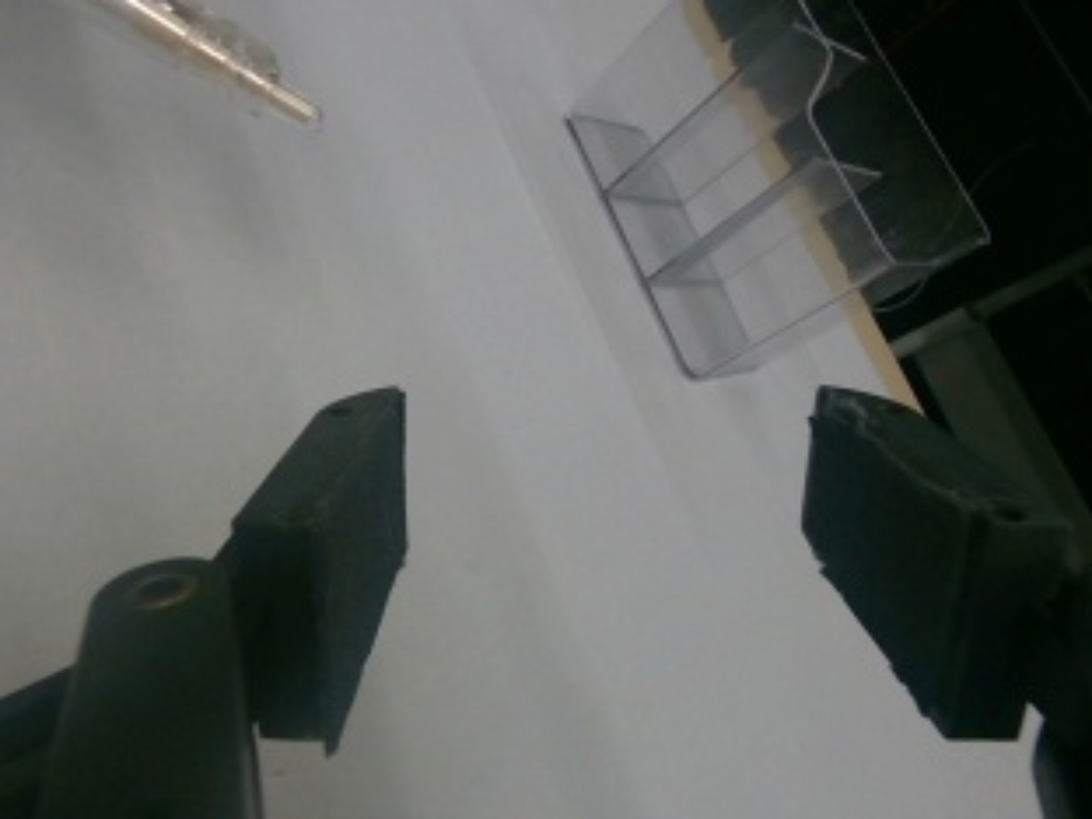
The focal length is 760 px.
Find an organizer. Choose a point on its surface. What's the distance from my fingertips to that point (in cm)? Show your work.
Where the fingertips would meet: pixel (597, 442), depth ≈ 11.2 cm
Organizer: pixel (782, 197), depth ≈ 25.4 cm
Ahead = object depth - fingertip depth = 25.4 - 11.2 = 14.2 cm
Right of the fingertips ≈ 7.3 cm
Down from the fingertips ≈ -7.3 cm
Straight-line distance = sqrt(ahead^2 + right^2 + down^2) = sqrt(14.2^2 + 7.3^2 + (-7.3)^2) = 17.6 cm
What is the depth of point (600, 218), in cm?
30.2
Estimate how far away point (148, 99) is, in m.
0.196
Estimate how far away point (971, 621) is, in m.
0.069
